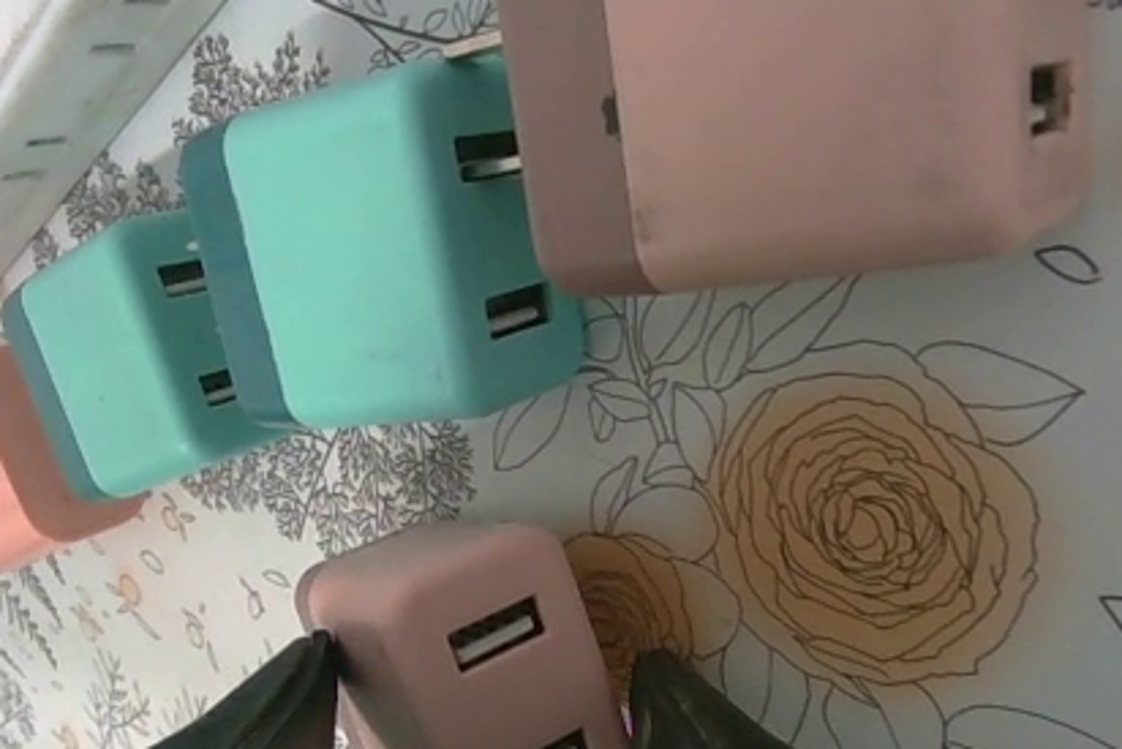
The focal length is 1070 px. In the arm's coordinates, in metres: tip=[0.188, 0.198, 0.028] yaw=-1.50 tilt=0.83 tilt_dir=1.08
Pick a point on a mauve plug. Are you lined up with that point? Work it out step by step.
Mauve plug: pixel (497, 714)
Where the gripper would land if it went straight down: (483, 669)
Gap right in the image ≈ 0.014 m
Gap up in the image ≈ 0.005 m (measured in the arm's xy plane; from this camera angle, the point appears below the landing spot)
Image right, in the arm's axes = (cos(yaw), sin(yaw)) = (cos(-1.50), sin(-1.50)) = (0.071, -0.997)
Image up, in the arm's axes = (-sin(yaw), cos(yaw)) = (0.997, 0.071)
Move = gap right * image right + gap up * image up = 0.014 * (0.071, -0.997) + 0.005 * (0.997, 0.071) = (0.006, -0.014) m
New position = tip + move = (0.188, 0.198) + (0.006, -0.014) = (0.194, 0.184) m
Distance to move = sqrt(0.006^2 + (-0.014)^2) = 0.015 m
Lined up (within 0.02 m)? 0.015 < 0.02, so yes
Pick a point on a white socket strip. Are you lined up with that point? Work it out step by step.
White socket strip: pixel (31, 129)
Where the gripper would land if it went straight down: (483, 669)
Gap right in the image ≈ -0.092 m
Gap up in the image ≈ 0.065 m
Image right, in the arm's axes = (cos(yaw), sin(yaw)) = (cos(-1.50), sin(-1.50)) = (0.071, -0.997)
Image up, in the arm's axes = (-sin(yaw), cos(yaw)) = (0.997, 0.071)
Move = gap right * image right + gap up * image up = -0.092 * (0.071, -0.997) + 0.065 * (0.997, 0.071) = (0.058, 0.096) m
New position = tip + move = (0.188, 0.198) + (0.058, 0.096) = (0.246, 0.294) m
Distance to move = sqrt(0.058^2 + 0.096^2) = 0.112 m
Lined up (within 0.02 m)? 0.112 >= 0.02, so no
